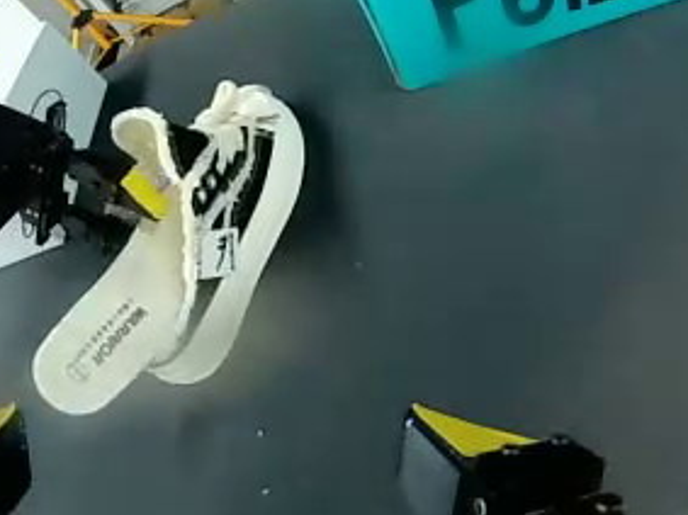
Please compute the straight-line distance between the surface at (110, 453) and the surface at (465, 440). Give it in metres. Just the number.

0.354

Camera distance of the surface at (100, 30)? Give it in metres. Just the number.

1.943

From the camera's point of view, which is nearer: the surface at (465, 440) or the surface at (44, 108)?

surface at (465, 440)

